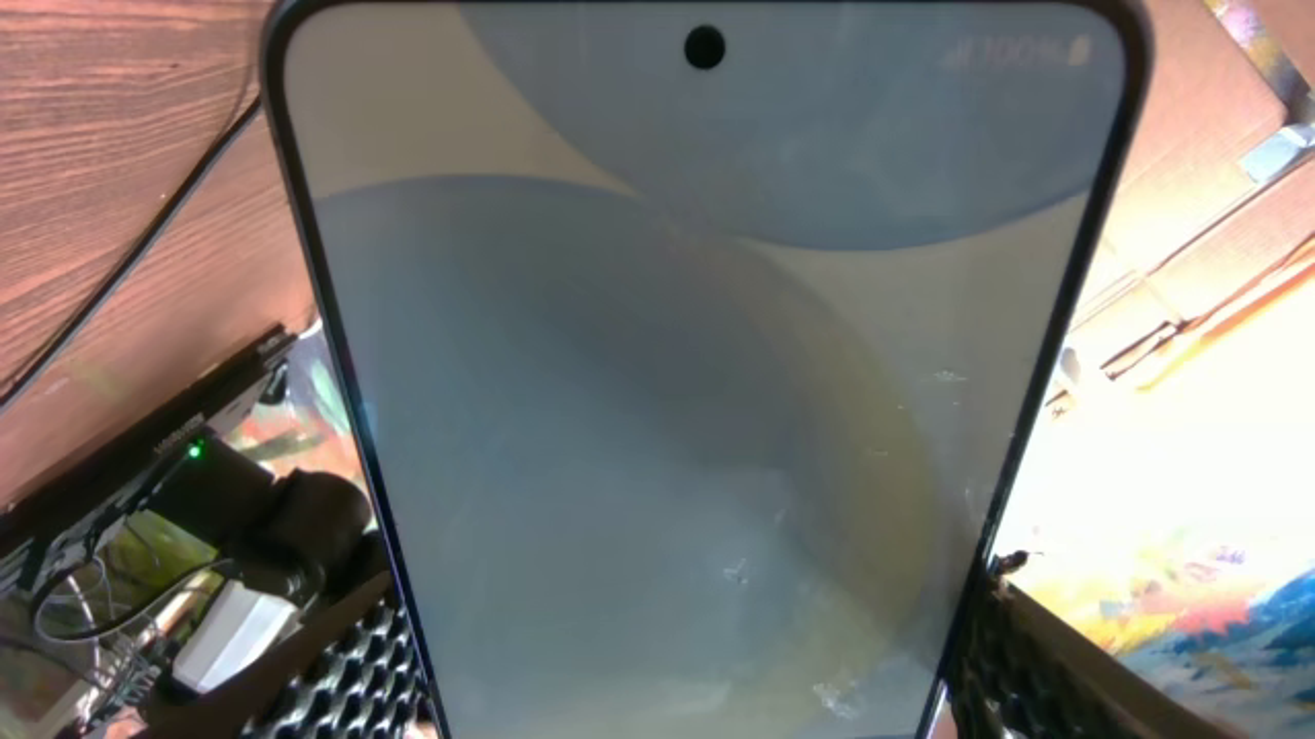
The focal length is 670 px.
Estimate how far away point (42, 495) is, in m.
0.381
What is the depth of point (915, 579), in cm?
8.2
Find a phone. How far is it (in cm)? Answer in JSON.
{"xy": [701, 226], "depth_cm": 6.4}
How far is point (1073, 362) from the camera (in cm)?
94.7
